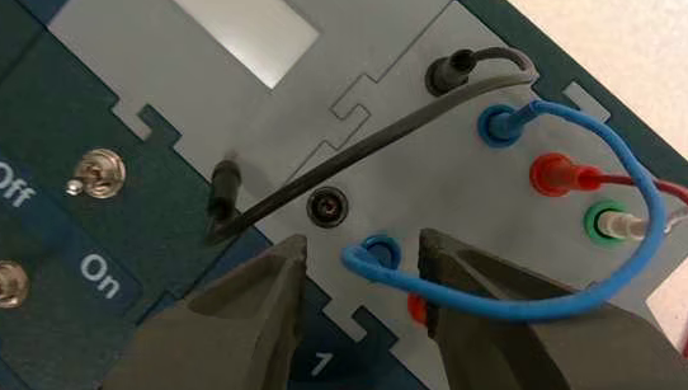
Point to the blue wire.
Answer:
(648, 192)

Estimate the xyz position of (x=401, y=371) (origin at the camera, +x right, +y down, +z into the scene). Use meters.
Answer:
(0.019, 0.058, 0.182)

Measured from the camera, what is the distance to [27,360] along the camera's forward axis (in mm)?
191

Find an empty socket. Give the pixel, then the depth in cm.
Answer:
[328, 206], 17.8 cm

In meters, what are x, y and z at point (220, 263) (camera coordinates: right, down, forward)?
(-0.042, 0.023, 0.184)

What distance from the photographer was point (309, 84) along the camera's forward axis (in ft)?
0.582

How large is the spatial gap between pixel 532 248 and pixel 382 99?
6.8cm

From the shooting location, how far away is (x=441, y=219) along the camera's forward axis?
0.582 feet

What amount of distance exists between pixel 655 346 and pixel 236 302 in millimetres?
64

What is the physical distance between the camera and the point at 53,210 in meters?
0.186

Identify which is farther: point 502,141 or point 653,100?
point 653,100

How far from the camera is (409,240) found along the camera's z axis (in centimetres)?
17.9

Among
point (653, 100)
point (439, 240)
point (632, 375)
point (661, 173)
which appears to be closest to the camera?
point (632, 375)

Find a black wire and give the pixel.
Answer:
(371, 141)

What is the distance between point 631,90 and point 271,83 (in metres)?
0.169

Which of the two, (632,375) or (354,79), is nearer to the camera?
(632,375)

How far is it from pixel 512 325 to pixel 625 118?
0.113m

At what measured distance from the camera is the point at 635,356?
77 millimetres

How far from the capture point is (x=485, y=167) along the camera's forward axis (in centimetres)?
17.5

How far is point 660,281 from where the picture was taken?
0.175m
